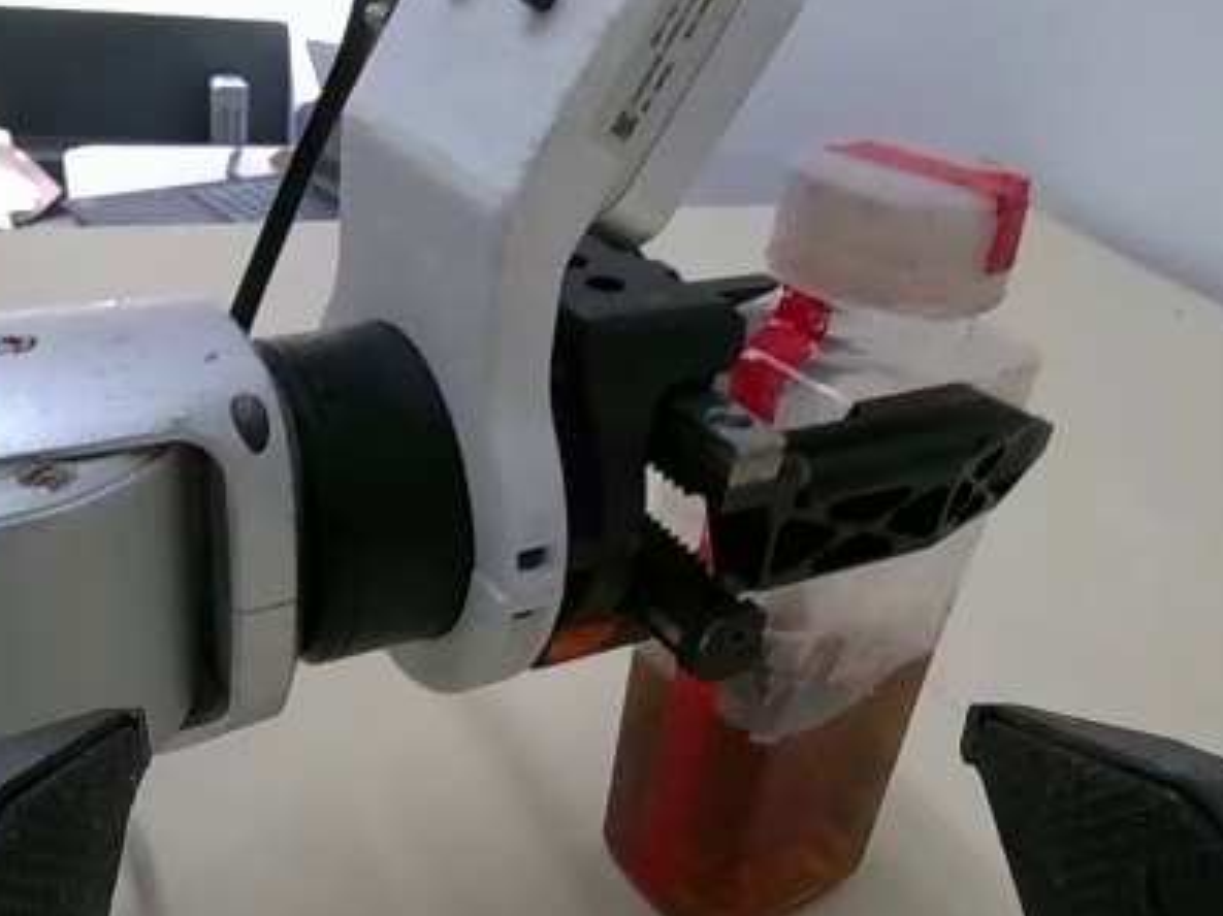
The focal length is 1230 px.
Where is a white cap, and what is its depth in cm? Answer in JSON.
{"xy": [890, 227], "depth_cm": 18.3}
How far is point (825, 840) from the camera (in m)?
0.258
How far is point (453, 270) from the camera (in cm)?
15.3
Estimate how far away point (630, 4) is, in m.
0.134
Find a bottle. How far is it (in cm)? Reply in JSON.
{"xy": [750, 778], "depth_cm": 24.0}
